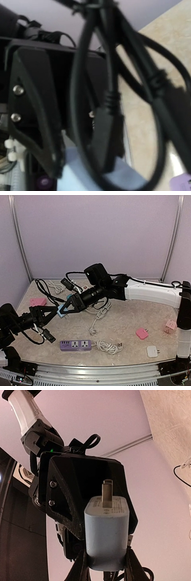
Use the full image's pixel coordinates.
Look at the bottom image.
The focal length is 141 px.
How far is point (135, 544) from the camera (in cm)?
63.7
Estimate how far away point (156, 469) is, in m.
0.806
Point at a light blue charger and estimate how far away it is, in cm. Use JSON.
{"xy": [106, 529], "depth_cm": 7.5}
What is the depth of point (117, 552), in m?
0.077
